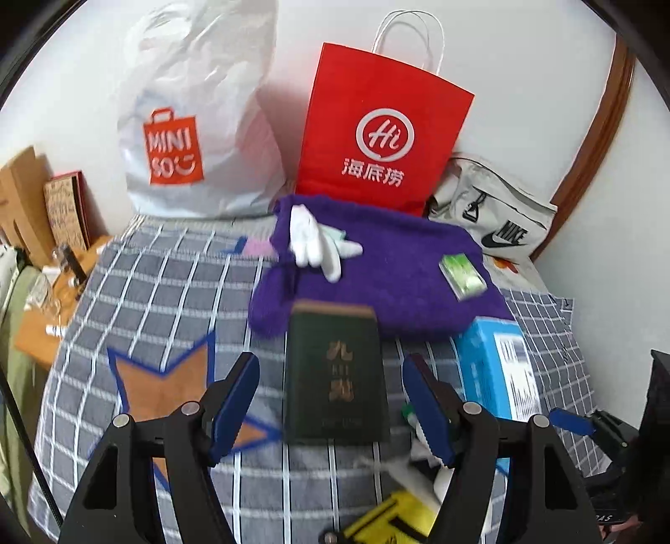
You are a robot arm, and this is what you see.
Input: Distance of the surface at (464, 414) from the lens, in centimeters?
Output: 6.8 cm
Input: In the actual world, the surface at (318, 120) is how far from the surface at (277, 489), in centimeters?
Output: 42.7 cm
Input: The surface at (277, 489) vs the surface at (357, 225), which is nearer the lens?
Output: The surface at (277, 489)
